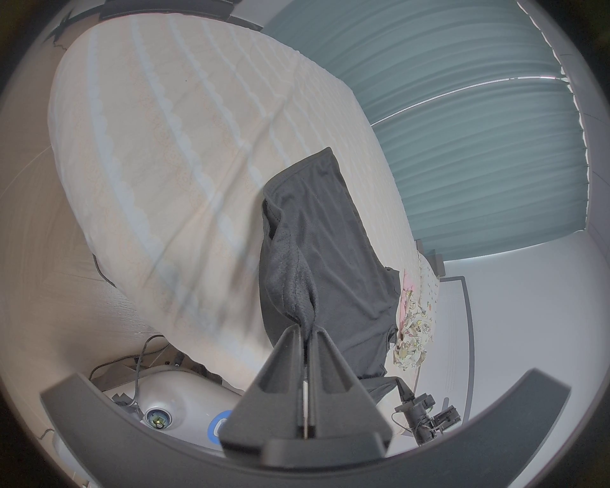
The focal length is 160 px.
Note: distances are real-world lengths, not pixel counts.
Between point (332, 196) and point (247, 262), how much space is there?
219 millimetres

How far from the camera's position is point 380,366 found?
376 mm

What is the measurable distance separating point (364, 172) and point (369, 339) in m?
0.534

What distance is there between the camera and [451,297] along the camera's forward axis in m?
1.254

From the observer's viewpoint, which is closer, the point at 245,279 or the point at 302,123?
the point at 245,279

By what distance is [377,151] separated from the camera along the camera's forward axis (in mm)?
901

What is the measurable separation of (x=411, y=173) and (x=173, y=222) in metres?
1.771

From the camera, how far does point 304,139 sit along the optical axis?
30.1 centimetres

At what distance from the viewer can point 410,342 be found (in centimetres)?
53.1

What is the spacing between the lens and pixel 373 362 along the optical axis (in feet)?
1.173

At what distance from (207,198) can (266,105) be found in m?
0.218

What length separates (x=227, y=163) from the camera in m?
0.172

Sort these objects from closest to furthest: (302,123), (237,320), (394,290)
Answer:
(237,320), (302,123), (394,290)

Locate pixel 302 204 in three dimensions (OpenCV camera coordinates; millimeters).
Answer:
(-3, -63, 253)

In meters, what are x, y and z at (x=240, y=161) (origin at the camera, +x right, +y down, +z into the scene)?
(-0.079, -0.103, 0.184)

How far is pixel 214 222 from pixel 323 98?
589mm

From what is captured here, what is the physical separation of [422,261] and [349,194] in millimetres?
1396

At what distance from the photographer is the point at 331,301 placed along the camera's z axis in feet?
0.886

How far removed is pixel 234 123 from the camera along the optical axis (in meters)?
0.184

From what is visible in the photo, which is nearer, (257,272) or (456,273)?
(257,272)

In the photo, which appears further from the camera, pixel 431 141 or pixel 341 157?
pixel 431 141

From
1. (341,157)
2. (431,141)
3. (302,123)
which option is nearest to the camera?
(302,123)

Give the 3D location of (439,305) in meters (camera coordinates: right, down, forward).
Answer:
(1.304, 0.585, 1.261)
